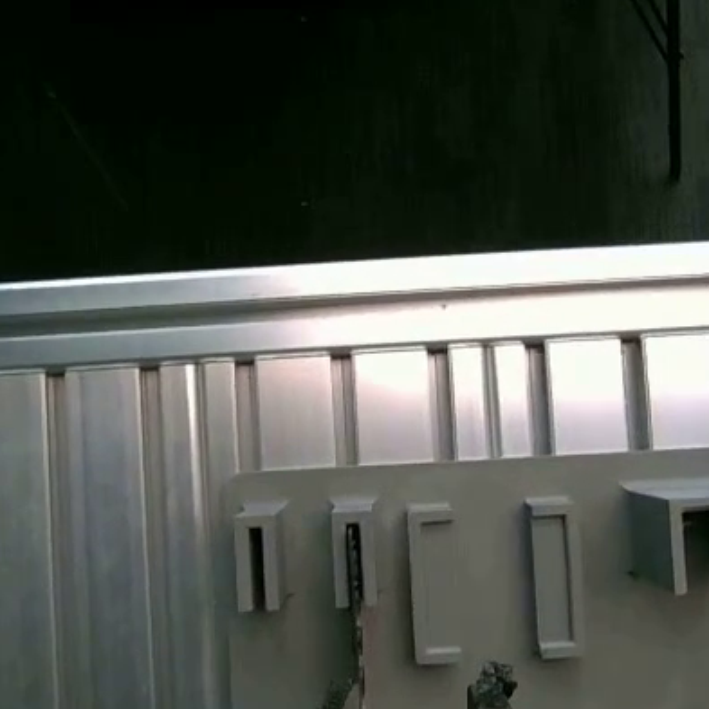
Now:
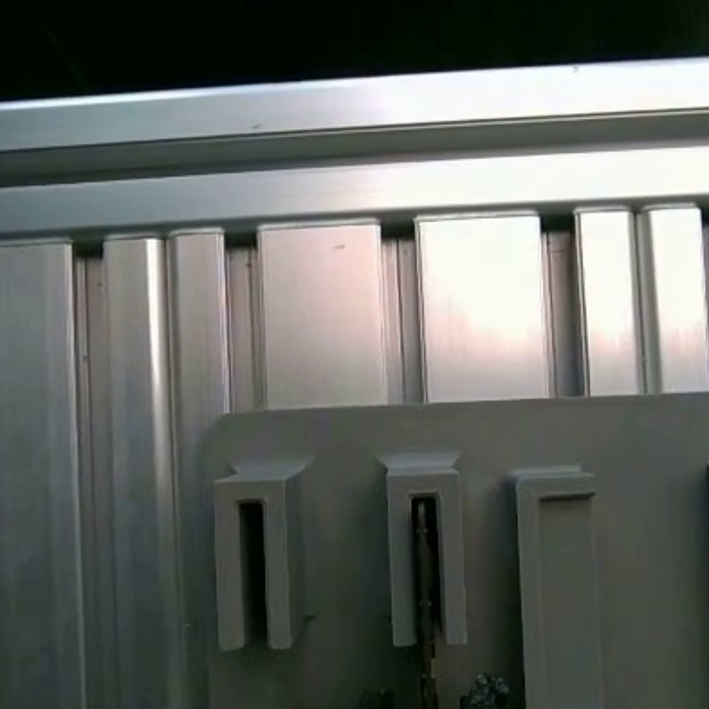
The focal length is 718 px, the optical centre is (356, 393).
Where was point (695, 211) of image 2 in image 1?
[521, 346]
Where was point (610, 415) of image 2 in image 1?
[466, 472]
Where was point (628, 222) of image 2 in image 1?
[481, 352]
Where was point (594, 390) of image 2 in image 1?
[461, 455]
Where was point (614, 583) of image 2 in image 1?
[469, 571]
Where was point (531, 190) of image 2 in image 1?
[420, 334]
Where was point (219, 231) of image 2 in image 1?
[231, 360]
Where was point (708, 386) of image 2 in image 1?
[528, 452]
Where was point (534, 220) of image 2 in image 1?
[424, 352]
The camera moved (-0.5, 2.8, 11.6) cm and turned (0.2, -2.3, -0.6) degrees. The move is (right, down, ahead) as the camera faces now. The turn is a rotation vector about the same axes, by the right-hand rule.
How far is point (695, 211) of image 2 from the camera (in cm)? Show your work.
Match in image 1: (521, 346)
Lens distortion: small
Corrected for the turn = (521, 346) rotated by (-0.2, 2.3, 0.6) degrees = (552, 350)
Parallax in x = 552 − 695 = -143 px
Pixels from centre = 552 − 356 = 196 px
Depth = (focal length × move right − pixels from centre × move ahead) / parallax = (718 × (-0.5) − 196 × 11.6) / (-143) = (-359 − 2273.6) / (-143) = -2632.6 / (-143) = 18.4 cm
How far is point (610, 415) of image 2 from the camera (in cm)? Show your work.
Match in image 1: (466, 472)
Lens distortion: small
Corrected for the turn = (466, 472) rotated by (-0.2, 2.3, 0.6) degrees = (495, 476)
Parallax in x = 495 − 610 = -115 px
Pixels from centre = 495 − 356 = 139 px
Depth = (focal length × move right − pixels from centre × move ahead) / parallax = (718 × (-0.5) − 139 × 11.6) / (-115) = (-359 − 1612.4) / (-115) = -1971.4 / (-115) = 17.1 cm
